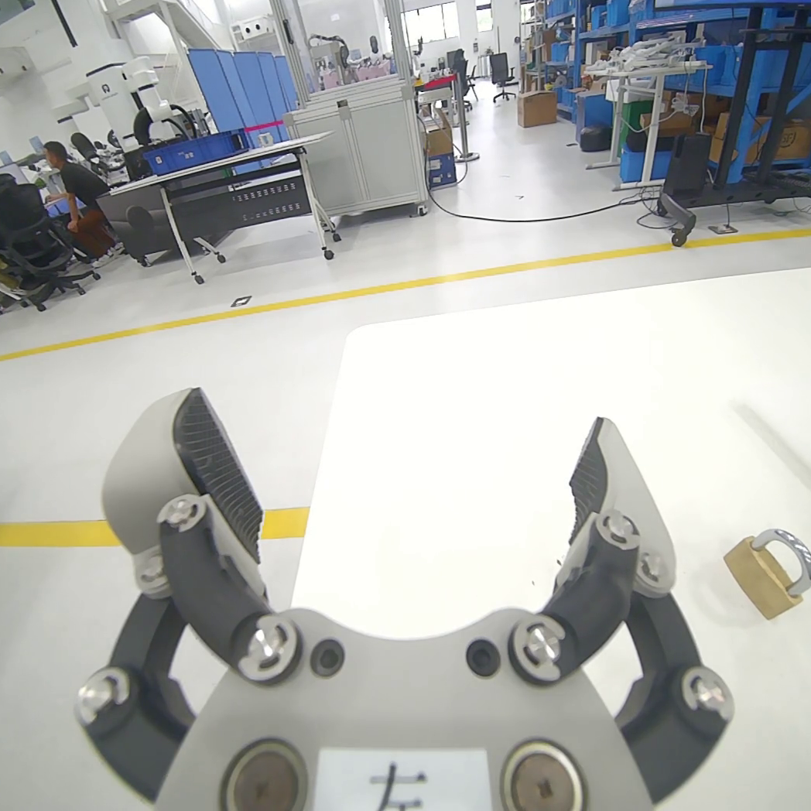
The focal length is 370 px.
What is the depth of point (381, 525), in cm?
31.8
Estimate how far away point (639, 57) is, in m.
2.37
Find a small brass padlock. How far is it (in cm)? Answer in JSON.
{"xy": [765, 580], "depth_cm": 21.8}
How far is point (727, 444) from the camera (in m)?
0.31
